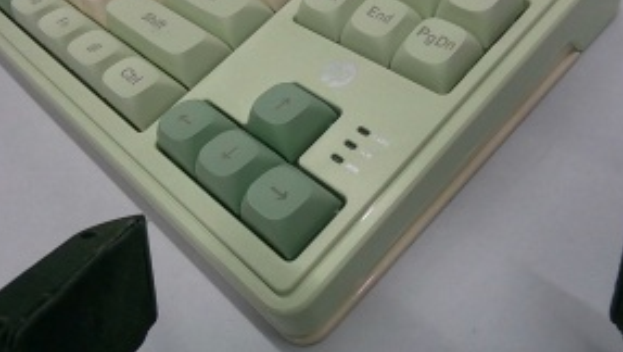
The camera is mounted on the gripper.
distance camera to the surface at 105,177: 161 millimeters
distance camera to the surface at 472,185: 130 millimeters
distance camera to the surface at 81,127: 147 millimeters
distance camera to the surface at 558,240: 116 millimeters
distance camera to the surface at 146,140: 136 millimeters
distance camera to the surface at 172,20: 154 millimeters
